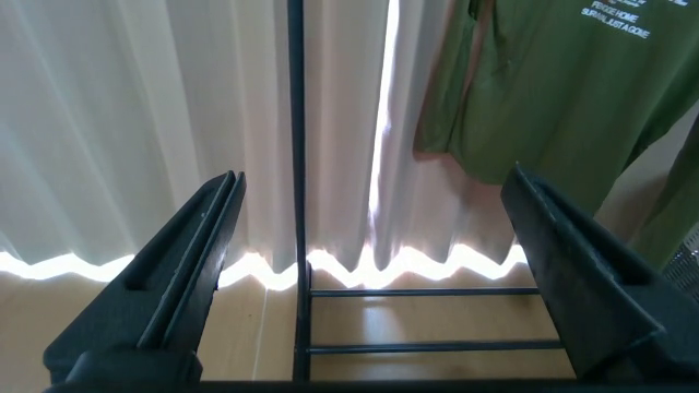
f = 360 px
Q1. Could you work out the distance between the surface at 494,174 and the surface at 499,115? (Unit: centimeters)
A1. Roughly 11.7 centimetres.

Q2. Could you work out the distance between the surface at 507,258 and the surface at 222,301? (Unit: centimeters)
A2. Roughly 79.9 centimetres.

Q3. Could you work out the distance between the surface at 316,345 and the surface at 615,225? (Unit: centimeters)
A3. Roughly 84.6 centimetres.

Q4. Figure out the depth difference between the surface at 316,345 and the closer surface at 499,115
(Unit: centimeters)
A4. Roughly 21.4 centimetres.

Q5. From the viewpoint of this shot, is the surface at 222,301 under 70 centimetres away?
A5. No.

